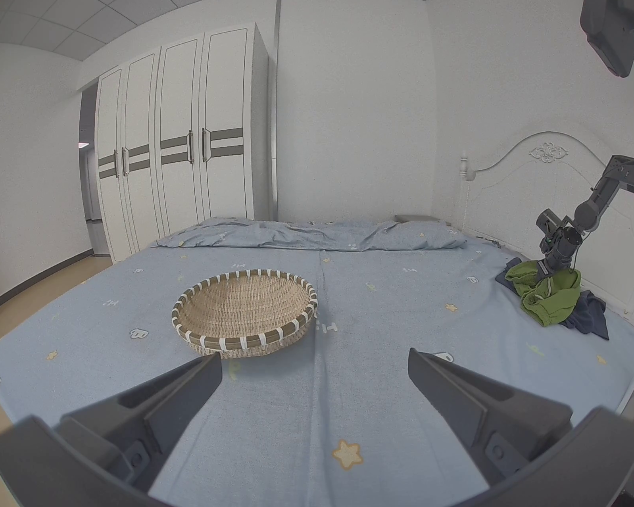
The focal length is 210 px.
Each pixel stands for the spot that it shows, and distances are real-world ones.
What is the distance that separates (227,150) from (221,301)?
120.7 cm

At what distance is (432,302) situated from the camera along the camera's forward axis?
1.607 ft

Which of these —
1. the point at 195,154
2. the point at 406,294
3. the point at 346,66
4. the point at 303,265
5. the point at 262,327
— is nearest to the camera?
the point at 262,327

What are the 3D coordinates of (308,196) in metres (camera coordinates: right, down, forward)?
(-0.082, -0.528, 1.876)

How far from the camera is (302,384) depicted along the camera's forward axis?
27.8 centimetres

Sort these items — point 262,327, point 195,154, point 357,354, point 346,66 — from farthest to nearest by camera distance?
point 346,66
point 195,154
point 262,327
point 357,354

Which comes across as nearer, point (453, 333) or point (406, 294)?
point (453, 333)

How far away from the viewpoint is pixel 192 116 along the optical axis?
115.6 centimetres

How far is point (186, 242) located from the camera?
3.062 ft

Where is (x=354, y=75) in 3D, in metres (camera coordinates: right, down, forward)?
(0.340, -1.619, 1.500)

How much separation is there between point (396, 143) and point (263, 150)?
1214mm

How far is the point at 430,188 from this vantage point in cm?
184.3

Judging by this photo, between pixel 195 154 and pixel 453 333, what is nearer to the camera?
pixel 453 333

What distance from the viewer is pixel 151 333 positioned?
1.142 feet

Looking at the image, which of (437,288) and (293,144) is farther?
(293,144)

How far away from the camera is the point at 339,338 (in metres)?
0.377

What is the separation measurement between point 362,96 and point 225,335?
2.077m

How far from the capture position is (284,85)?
60.07 inches

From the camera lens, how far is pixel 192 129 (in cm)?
118.8

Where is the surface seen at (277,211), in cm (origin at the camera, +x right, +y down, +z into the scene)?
(-37.5, -40.0, 189.8)

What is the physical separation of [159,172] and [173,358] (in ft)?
5.187

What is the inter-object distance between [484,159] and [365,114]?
3.568 ft

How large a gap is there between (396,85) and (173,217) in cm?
227.4
